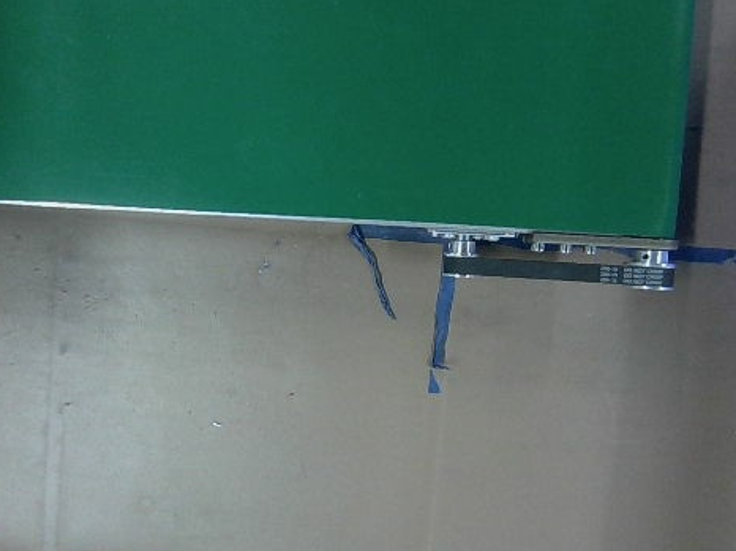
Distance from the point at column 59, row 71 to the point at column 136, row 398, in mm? approx. 206 mm
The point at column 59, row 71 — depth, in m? approx. 0.396 m
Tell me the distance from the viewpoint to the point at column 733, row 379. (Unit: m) approx. 0.480 m
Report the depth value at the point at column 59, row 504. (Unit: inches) approx. 18.7 in
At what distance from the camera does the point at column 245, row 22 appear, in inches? approx. 15.7 in
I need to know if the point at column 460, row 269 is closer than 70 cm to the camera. yes
